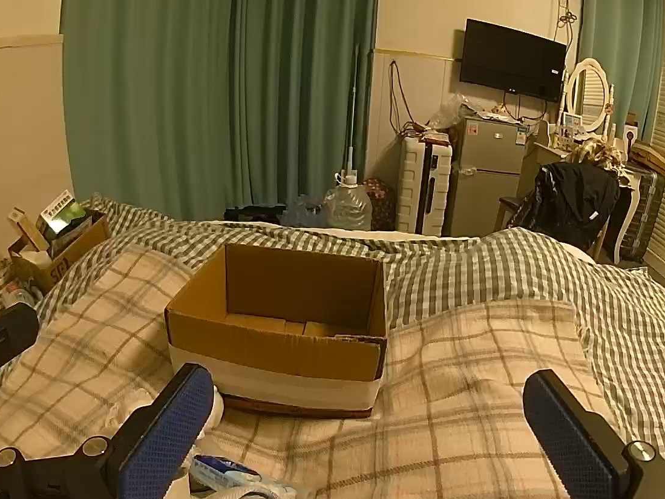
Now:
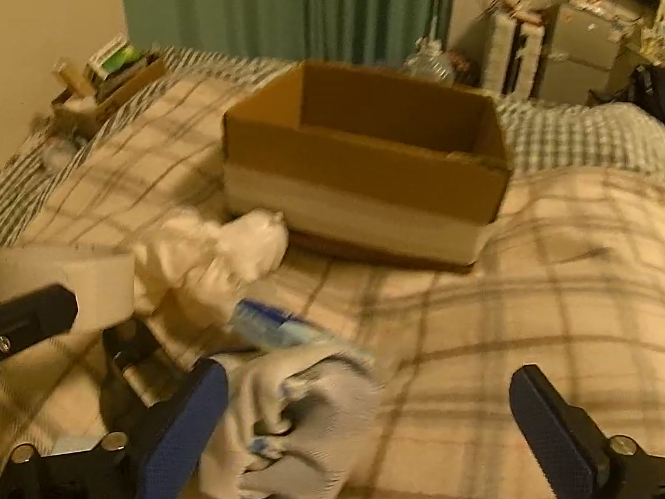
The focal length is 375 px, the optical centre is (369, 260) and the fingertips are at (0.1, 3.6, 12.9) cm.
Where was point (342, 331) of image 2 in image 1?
[272, 472]
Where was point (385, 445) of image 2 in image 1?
out of view
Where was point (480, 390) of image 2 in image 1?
out of view
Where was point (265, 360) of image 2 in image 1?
[212, 497]
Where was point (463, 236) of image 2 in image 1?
[357, 391]
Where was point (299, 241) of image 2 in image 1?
[233, 404]
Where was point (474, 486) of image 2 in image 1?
out of view
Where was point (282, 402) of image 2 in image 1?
out of view
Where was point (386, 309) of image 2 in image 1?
[304, 452]
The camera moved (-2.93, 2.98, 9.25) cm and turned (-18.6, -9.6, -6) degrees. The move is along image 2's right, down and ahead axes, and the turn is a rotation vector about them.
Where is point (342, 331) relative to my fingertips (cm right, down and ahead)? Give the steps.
Same point in image 1: (272, 472)
Lens distortion: too large to triangulate
Depth ~ 26.3 cm
Right of the camera = (x - centre x) * depth / focal length = (342 - 369) * 26.3 / 375 = -1.9 cm
Down from the camera = (y - centre y) * depth / focal length = (331 - 260) * 26.3 / 375 = 5.0 cm
From the fingertips = (right, down, depth) - fingertips = (-1.9, 5.0, 26.3) - (0.1, 3.6, 12.9) = (-2.0, 1.4, 13.4) cm
Between the fingers? no
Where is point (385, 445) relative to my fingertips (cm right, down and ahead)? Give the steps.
Same point in image 1: out of view, so can't triangulate
Depth ~ 15.7 cm
Right of the camera ~ 0.7 cm
Down from the camera ~ 8.5 cm
From the fingertips = (right, down, depth) - fingertips = (0.7, 8.5, 15.7) - (0.1, 3.6, 12.9) = (0.6, 4.9, 2.8) cm
Between the fingers? no
